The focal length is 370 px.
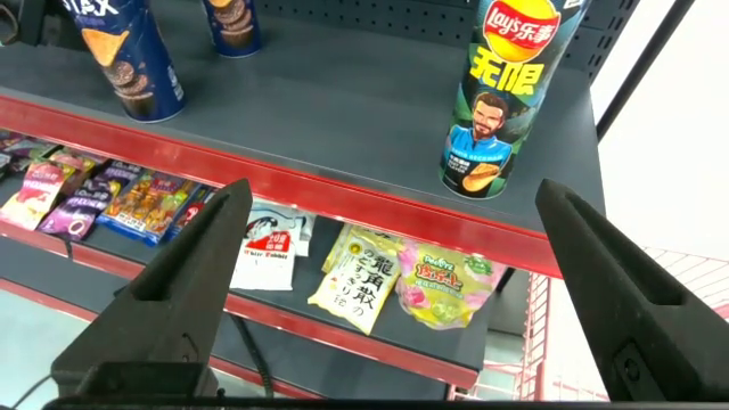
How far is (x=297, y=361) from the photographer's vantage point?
1.050 m

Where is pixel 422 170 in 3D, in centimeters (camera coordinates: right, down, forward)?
(5.7, -3.3, 35.4)

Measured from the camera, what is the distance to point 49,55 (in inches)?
19.56

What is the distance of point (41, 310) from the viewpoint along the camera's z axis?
4.097 ft

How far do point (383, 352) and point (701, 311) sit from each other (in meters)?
0.667

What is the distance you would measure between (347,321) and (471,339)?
0.231 m

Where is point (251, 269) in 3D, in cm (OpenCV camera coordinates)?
(-22.1, 13.0, 74.6)

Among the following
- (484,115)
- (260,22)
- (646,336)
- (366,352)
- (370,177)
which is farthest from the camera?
(366,352)

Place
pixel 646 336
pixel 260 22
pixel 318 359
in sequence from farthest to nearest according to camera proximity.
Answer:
pixel 318 359
pixel 260 22
pixel 646 336

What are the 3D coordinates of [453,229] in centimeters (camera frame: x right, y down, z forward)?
(8.2, 2.2, 33.0)

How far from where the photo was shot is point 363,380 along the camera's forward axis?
3.350 ft

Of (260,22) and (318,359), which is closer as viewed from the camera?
(260,22)

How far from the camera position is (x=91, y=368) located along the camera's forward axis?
6.2 centimetres

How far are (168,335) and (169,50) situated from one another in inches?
21.72

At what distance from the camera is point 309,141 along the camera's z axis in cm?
37.9

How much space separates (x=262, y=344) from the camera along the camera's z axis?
42.32 inches

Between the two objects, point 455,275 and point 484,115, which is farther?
point 455,275

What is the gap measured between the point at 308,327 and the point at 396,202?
18.24 inches

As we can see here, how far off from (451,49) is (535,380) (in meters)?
0.447

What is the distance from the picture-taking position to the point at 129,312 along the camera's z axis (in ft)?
0.240

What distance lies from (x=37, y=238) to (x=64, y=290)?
438mm

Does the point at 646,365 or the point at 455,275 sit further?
the point at 455,275

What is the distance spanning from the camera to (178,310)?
0.250 ft
